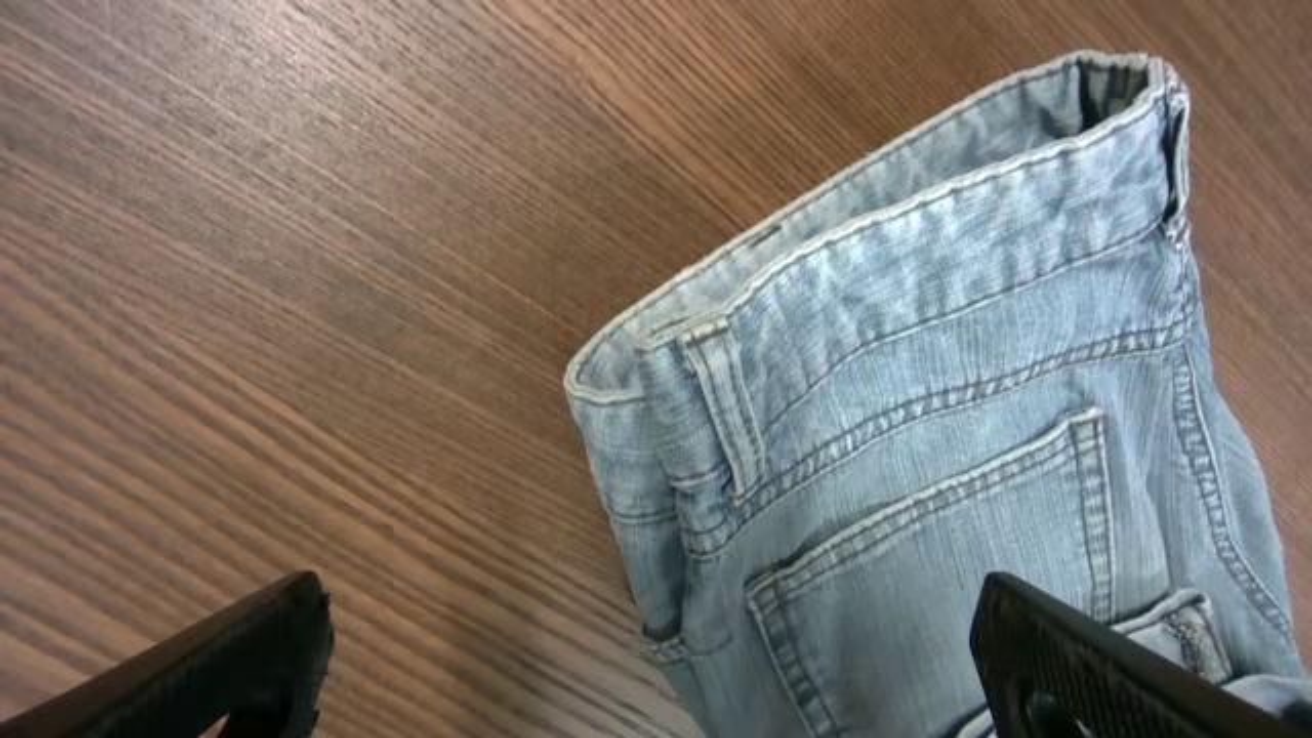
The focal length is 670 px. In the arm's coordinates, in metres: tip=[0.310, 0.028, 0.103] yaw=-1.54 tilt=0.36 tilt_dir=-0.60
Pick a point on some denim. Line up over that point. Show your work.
Denim: at (898, 408)
Spot straight below the gripper: (572, 415)
Error right in the image ≈ 0.096 m
Error up in the image ≈ 0.004 m
Image right, in the arm's axes = (cos(yaw), sin(yaw)) = (cos(-1.54), sin(-1.54)) = (0.031, -1.000)
Image up, in the arm's axes = (-sin(yaw), cos(yaw)) = (1.000, 0.031)
Move = error right × image right + error up × image up = 0.096 × (0.031, -1.000) + 0.004 × (1.000, 0.031) = (0.007, -0.096) m
New position = tip + move = (0.310, 0.028) + (0.007, -0.096) = (0.317, -0.068) m
Distance to move = √(0.007² + (-0.096)²) = 0.096 m
Lined up to begin with (within 0.02 m)? 0.096 ≥ 0.02, so no
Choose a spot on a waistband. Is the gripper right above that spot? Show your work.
Waistband: at (905, 212)
Spot straight below the gripper: (572, 415)
Error right in the image ≈ 0.082 m
Error up in the image ≈ 0.062 m
Image right, in the arm's axes = (cos(yaw), sin(yaw)) = (cos(-1.54), sin(-1.54)) = (0.031, -1.000)
Image up, in the arm's axes = (-sin(yaw), cos(yaw)) = (1.000, 0.031)
Move = error right × image right + error up × image up = 0.082 × (0.031, -1.000) + 0.062 × (1.000, 0.031) = (0.065, -0.080) m
New position = tip + move = (0.310, 0.028) + (0.065, -0.080) = (0.375, -0.052) m
Distance to move = √(0.065² + (-0.080)²) = 0.103 m
Lined up (within 0.02 m)? 0.103 ≥ 0.02, so no
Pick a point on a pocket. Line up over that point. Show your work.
Pocket: at (864, 611)
Spot straight below the gripper: (572, 415)
Error right in the image ≈ 0.088 m
Error up in the image ≈ -0.061 m
Image right, in the arm's axes = (cos(yaw), sin(yaw)) = (cos(-1.54), sin(-1.54)) = (0.031, -1.000)
Image up, in the arm's axes = (-sin(yaw), cos(yaw)) = (1.000, 0.031)
Move = error right × image right + error up × image up = 0.088 × (0.031, -1.000) + (-0.061) × (1.000, 0.031) = (-0.058, -0.090) m
New position = tip + move = (0.310, 0.028) + (-0.058, -0.090) = (0.252, -0.062) m
Distance to move = √((-0.058)² + (-0.090)²) = 0.107 m
Lined up to begin with (within 0.02 m)? 0.107 ≥ 0.02, so no
